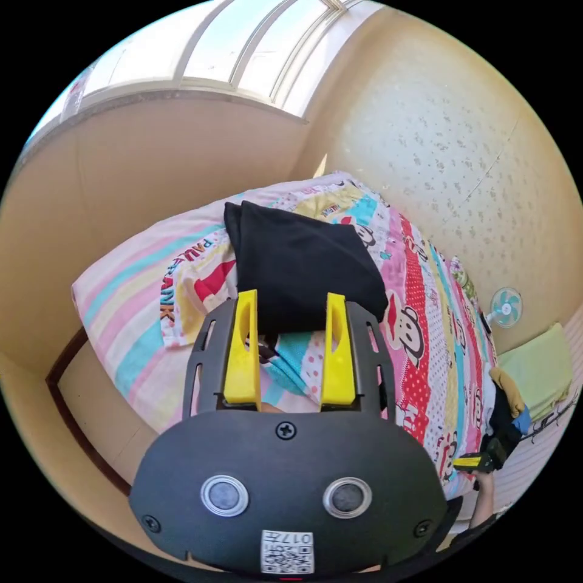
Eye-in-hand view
- Calculate the distance from pixel column 229, row 220 to pixel column 416, row 408. Measure in mm. A rough figure will do. Digits only.
= 587
- From pixel column 323, row 168, how far is pixel column 441, row 228, in mm? A rough figure will do. Digits only.
= 1242
- Work out how far pixel column 446, row 345 is from pixel column 426, row 185. Measure in mm. A rough figure will do. Digits only.
= 1372
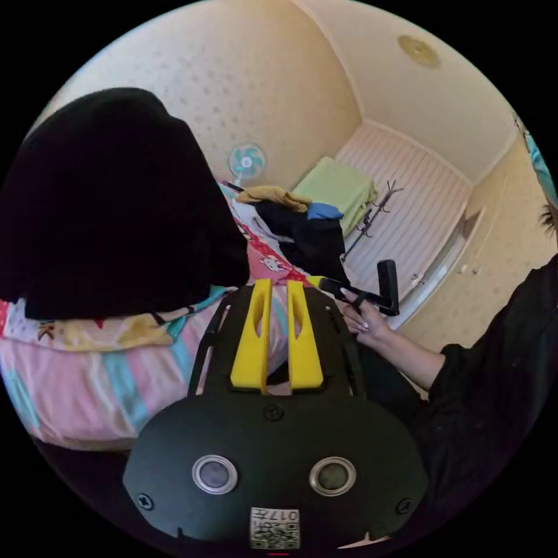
- Calculate the distance from pixel column 367, row 283 to pixel column 359, row 185. Measure in mm. A rough figure will do. Digits only.
= 1417
- From pixel column 336, row 150, how far is pixel column 336, row 184, in mm? A rough figure will do. Digits only.
= 877
- Work out how far pixel column 267, row 183 is from pixel column 361, row 170. Measure in mm. A rough figure will do. Digits only.
= 1552
